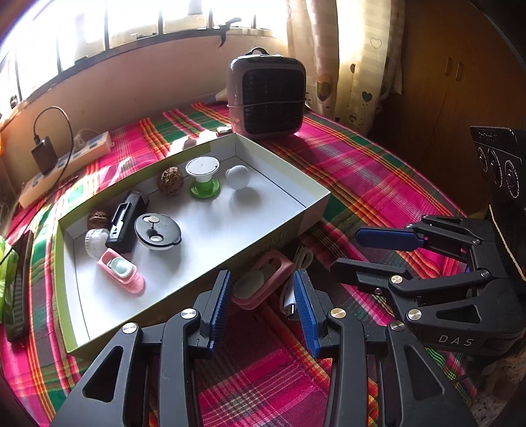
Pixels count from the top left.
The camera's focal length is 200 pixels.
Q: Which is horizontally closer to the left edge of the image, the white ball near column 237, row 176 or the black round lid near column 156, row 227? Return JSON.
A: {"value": "the black round lid"}
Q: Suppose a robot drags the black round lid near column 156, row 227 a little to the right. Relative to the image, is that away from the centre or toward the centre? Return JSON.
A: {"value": "toward the centre"}
